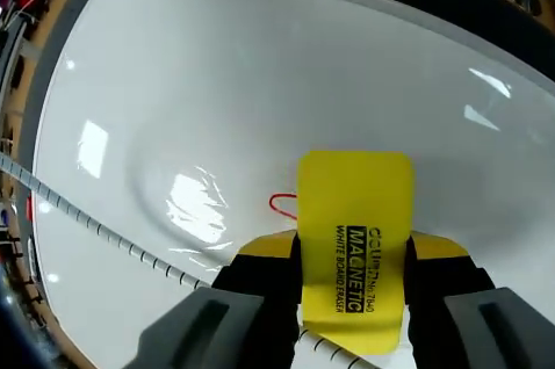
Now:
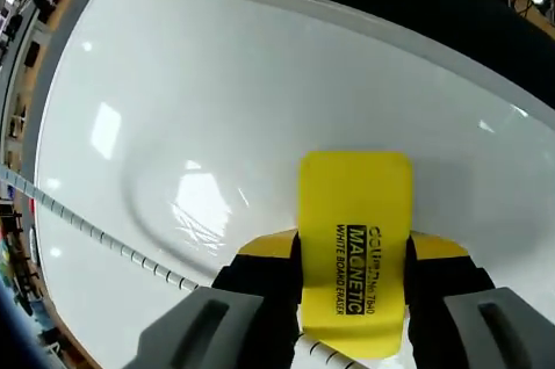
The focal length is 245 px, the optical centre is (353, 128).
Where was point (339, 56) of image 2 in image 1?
[339, 25]
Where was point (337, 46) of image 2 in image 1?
[336, 17]
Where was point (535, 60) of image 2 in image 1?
[516, 28]
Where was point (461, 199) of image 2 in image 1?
[465, 149]
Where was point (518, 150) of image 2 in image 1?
[510, 105]
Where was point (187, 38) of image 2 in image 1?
[188, 19]
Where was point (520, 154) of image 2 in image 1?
[513, 109]
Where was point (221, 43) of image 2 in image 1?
[223, 20]
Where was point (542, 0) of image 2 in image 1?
out of view
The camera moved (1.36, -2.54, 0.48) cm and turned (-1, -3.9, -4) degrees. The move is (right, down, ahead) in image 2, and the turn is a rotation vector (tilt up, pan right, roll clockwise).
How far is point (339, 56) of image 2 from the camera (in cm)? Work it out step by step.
Same point in image 1: (339, 25)
Lens distortion: too large to triangulate
Depth ≈ 13.9 cm
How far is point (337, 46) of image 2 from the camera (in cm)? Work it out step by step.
Same point in image 1: (336, 17)
Lens distortion: too large to triangulate
Depth ≈ 14.0 cm
